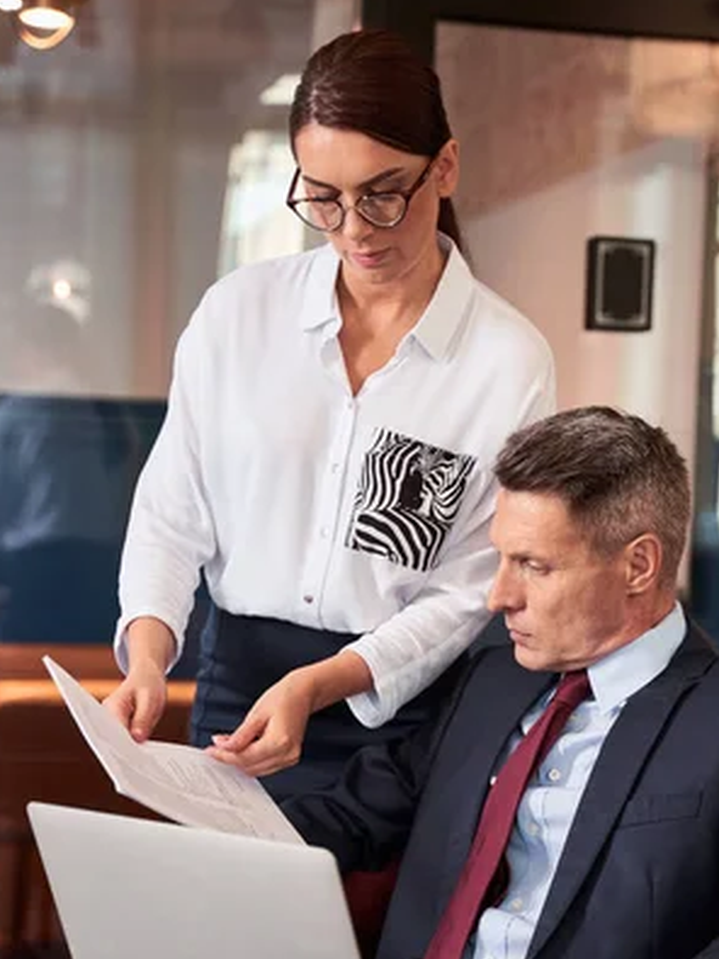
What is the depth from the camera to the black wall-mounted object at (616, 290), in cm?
348.2
